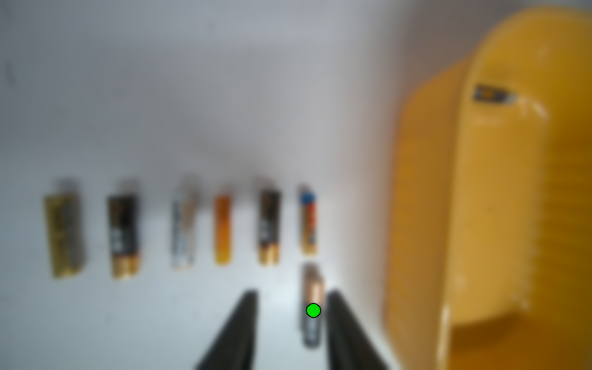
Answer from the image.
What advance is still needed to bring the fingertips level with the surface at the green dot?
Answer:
3.3 centimeters.
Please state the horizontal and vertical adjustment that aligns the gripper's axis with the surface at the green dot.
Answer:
Right: 1.4 centimeters, down: 5.8 centimeters.
